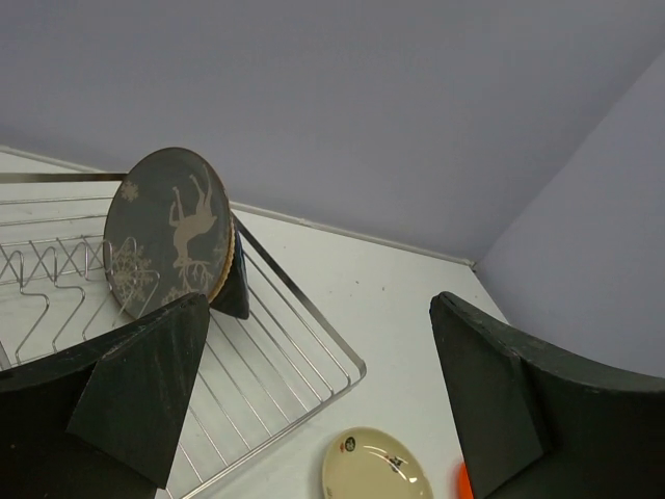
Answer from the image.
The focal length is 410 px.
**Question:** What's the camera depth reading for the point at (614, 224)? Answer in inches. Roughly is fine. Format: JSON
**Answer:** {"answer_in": 34}

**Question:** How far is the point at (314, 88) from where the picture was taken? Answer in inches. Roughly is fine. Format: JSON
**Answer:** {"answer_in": 28}

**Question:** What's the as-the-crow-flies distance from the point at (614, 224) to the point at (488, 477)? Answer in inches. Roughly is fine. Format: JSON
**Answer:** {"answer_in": 38}

